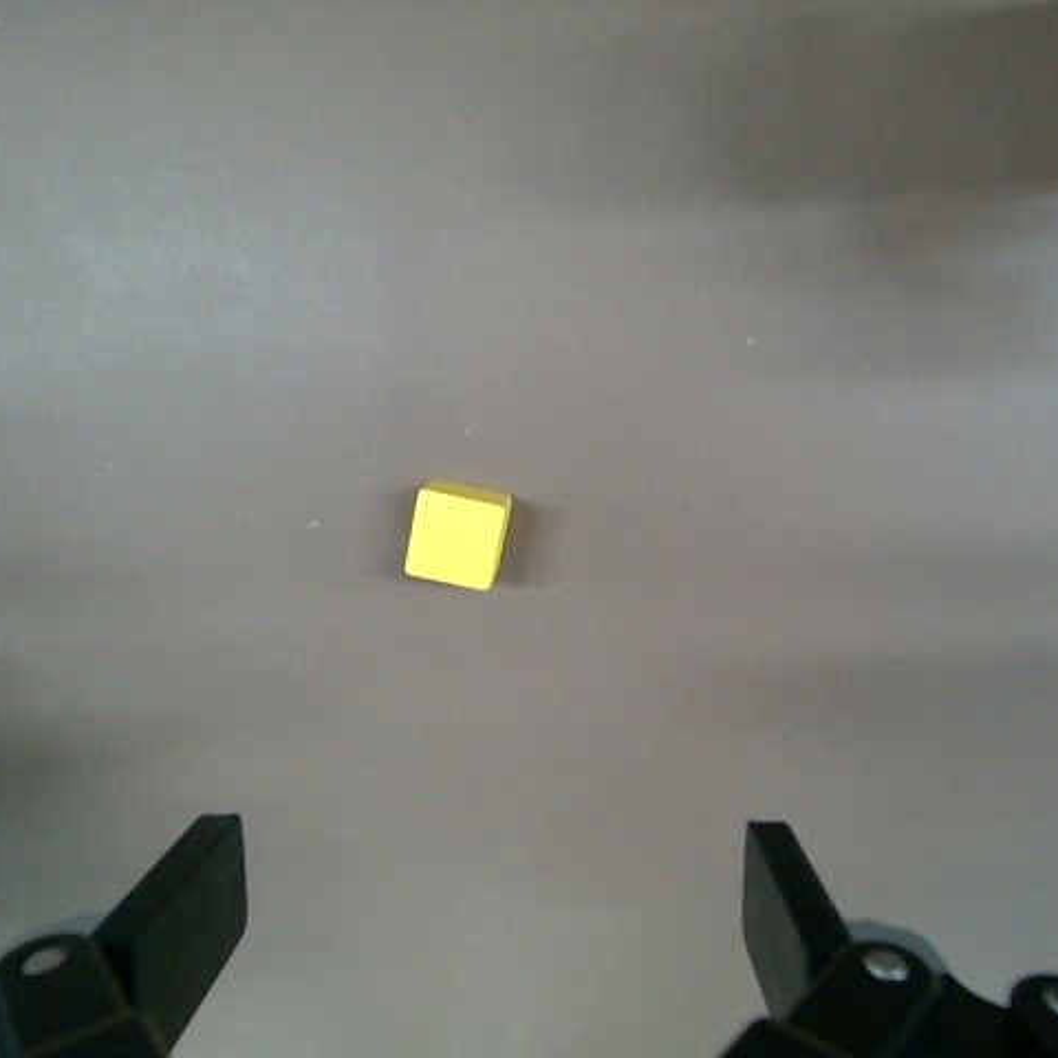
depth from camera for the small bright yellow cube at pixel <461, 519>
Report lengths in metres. 0.471 metres
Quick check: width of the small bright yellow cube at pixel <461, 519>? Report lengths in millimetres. 51 millimetres
